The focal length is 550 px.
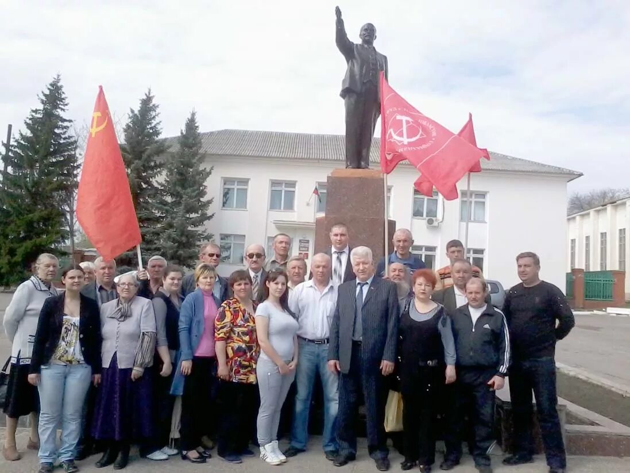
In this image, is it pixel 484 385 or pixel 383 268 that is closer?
pixel 484 385

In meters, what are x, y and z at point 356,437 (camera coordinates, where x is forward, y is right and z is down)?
(4.57, 0.34, 1.67)

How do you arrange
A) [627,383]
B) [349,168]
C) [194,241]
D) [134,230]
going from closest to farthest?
[134,230], [349,168], [627,383], [194,241]

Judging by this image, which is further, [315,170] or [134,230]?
[315,170]

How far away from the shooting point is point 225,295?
15.4ft

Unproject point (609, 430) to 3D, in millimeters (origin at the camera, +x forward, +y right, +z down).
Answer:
(4895, 2618, 1725)

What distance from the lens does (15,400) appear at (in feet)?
14.0

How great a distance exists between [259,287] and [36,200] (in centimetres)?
2368

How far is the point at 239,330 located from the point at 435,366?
5.03 feet

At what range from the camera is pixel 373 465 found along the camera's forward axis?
4355 millimetres

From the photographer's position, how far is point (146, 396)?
4.30m

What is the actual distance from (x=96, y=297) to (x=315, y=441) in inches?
89.7

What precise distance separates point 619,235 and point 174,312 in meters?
35.8

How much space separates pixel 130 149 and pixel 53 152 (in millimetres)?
4584

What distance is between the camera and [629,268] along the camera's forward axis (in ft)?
108

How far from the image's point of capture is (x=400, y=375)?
4.27m

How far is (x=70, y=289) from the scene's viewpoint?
13.7 ft

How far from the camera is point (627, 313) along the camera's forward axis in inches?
888

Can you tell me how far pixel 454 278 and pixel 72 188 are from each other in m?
24.0

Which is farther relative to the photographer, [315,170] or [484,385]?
[315,170]

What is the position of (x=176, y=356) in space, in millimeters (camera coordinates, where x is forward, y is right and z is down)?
(4598, -1160, 1002)

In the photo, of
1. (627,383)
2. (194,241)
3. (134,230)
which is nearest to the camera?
(134,230)

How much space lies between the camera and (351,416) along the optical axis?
4375 mm
